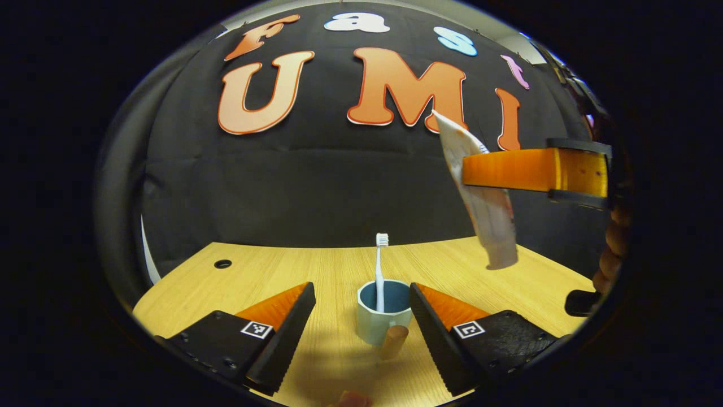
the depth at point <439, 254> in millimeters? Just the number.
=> 512
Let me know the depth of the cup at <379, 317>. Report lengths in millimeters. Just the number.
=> 174
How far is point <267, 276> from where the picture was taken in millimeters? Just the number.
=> 372
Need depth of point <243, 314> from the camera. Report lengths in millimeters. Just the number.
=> 76
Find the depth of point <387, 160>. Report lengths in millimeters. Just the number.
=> 471
